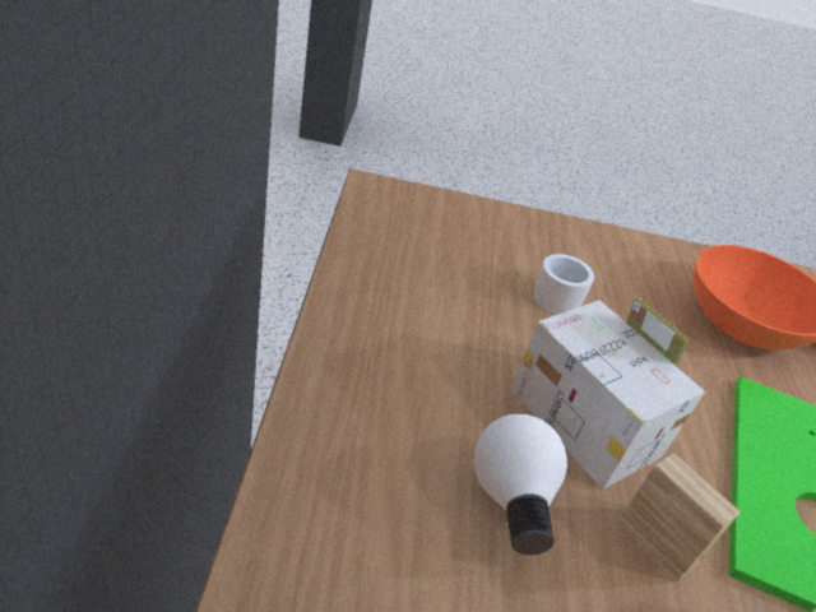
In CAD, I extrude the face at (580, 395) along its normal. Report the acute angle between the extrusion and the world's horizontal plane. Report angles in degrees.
Approx. 0°.
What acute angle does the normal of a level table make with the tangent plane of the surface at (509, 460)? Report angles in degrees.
Approx. 42°.
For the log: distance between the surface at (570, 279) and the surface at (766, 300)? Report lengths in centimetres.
Approx. 20.7 cm.
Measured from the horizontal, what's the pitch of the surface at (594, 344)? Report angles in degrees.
Approx. 0°.
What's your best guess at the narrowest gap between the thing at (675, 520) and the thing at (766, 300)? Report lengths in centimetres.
Approx. 21.5 cm.
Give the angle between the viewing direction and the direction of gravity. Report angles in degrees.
Approx. 51°.
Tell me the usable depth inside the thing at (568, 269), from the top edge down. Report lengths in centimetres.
Approx. 3.1 cm.
